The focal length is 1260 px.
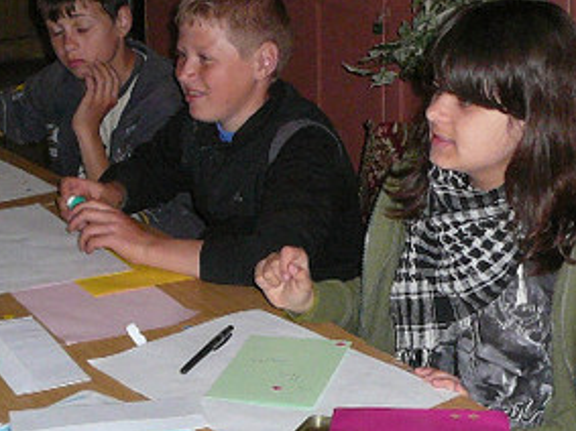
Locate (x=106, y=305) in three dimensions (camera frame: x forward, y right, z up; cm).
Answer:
(222, -32, -16)

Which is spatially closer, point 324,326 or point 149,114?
point 324,326

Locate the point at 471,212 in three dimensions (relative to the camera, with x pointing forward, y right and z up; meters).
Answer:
(2.15, 0.31, 0.01)

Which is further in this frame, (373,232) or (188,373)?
(373,232)

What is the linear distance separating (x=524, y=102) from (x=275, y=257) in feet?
1.60

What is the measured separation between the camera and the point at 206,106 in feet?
8.66

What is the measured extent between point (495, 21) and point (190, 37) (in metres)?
0.81

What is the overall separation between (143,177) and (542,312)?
1.14 metres

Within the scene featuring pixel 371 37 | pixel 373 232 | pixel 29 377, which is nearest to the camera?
pixel 29 377

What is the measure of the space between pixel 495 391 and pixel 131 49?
1.54 meters

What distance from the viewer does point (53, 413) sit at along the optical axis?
1.78 metres

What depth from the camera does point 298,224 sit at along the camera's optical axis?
7.89 ft

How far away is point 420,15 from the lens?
10.9 ft

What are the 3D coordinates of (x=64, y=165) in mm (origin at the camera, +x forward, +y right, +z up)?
(3318, -573, 125)

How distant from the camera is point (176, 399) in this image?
6.03 feet

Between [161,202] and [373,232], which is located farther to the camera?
[161,202]

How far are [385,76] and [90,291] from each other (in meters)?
1.57

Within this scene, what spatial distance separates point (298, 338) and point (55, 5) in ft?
4.84

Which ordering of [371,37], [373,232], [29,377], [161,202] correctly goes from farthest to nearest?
[371,37] > [161,202] > [373,232] > [29,377]

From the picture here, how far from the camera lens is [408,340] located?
222 centimetres

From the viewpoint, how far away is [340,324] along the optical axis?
2.29 meters

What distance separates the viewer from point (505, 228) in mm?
2105

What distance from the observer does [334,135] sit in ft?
8.54
